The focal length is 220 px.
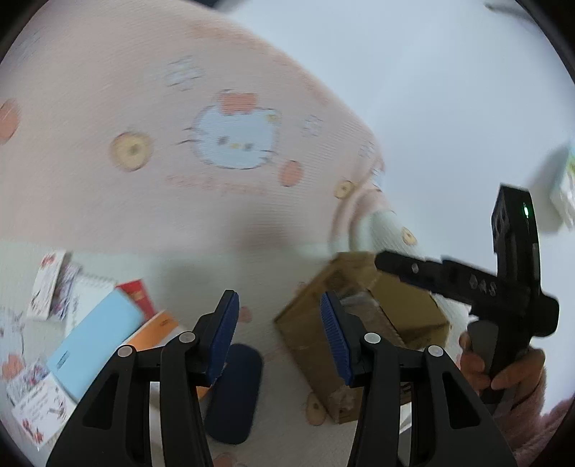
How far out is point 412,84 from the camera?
0.517 meters

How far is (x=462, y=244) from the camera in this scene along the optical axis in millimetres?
495

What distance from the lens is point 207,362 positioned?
0.221ft

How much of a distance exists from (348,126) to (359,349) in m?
0.603

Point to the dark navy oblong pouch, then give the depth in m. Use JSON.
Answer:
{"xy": [233, 393], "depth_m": 0.220}

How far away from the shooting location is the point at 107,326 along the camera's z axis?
0.573 ft

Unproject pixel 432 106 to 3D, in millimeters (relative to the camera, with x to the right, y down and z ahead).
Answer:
(488, -437, 497)

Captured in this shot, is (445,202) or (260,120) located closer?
(260,120)

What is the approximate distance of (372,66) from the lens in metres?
0.500

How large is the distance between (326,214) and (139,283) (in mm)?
518

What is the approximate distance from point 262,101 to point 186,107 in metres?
0.147

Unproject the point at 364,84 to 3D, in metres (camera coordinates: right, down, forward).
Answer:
(0.256, -0.489, 0.530)

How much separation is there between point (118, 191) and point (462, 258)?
0.833 metres

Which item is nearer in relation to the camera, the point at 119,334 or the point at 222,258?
the point at 119,334

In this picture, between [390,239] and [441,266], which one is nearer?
[441,266]

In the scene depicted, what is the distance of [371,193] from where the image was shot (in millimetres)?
581

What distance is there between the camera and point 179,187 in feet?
1.136

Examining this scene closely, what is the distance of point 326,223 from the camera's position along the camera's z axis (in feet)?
2.121
